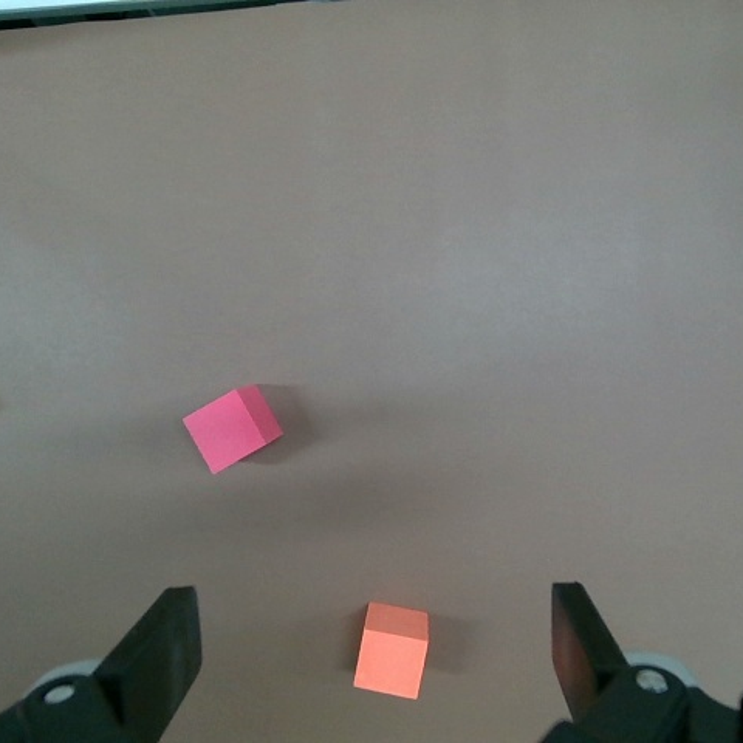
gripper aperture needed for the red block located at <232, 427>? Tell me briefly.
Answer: Somewhere near 7.6 cm.
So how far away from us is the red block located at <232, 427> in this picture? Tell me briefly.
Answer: Close to 54.3 cm.
